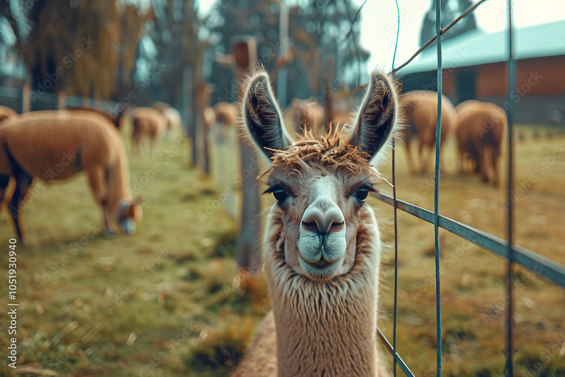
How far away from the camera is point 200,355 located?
9.88 ft

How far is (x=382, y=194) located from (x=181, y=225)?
5.66m

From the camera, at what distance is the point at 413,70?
11.1 ft

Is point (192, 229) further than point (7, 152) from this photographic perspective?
Yes

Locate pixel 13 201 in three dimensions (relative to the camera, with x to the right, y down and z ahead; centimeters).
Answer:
(-425, 21, 490)

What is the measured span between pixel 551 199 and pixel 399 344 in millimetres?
5688

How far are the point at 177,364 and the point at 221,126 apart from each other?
1433cm

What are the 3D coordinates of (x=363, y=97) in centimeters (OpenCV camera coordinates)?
(43, -48, 164)

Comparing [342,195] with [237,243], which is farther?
[237,243]

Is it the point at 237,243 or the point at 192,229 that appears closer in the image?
the point at 237,243

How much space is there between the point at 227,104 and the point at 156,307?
1778 centimetres

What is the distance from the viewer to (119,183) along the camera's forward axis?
5.80m

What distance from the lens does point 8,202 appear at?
5.33 metres

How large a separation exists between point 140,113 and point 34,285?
11533mm

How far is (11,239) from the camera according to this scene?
4.70 metres

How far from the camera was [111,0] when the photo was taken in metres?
7.32

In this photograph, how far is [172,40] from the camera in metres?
17.3

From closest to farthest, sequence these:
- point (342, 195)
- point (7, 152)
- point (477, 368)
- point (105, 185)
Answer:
point (342, 195)
point (477, 368)
point (7, 152)
point (105, 185)

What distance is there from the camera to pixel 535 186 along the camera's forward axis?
6.93 metres

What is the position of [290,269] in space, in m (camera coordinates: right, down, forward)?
(0.04, 0.43, 1.63)

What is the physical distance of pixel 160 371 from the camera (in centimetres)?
286

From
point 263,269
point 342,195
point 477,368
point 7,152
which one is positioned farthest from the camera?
point 7,152

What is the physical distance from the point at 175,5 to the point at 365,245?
51.8 ft
